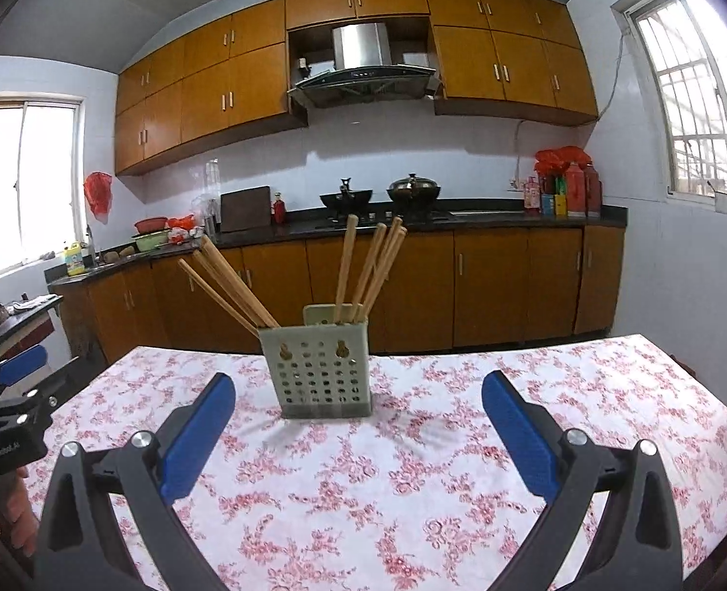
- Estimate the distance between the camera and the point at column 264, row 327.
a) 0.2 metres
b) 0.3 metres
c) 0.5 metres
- b
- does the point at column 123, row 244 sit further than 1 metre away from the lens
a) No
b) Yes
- b
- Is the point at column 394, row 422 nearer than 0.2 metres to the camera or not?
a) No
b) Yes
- a
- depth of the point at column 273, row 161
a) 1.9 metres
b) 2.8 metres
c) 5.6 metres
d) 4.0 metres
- a
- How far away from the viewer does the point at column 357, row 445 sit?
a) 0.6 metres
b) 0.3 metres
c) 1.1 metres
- b
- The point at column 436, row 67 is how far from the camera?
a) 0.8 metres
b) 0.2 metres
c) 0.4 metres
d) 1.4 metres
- d
